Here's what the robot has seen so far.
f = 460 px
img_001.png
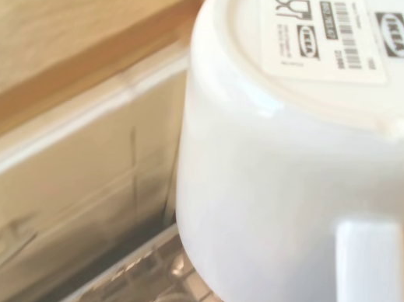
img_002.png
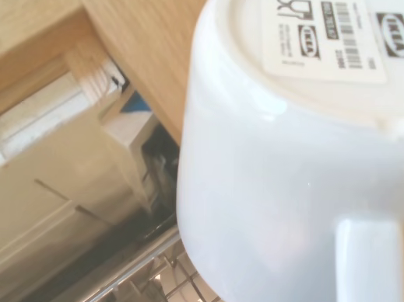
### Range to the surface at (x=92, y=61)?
The depth is 244 millimeters.

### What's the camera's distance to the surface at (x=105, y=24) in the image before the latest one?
Maybe 290 millimeters.

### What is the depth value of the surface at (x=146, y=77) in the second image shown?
214 millimeters.

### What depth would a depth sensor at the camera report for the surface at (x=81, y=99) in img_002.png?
About 245 millimeters.

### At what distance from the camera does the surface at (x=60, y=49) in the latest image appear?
Close to 233 millimeters.

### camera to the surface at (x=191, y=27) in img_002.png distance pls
Roughly 221 millimeters.

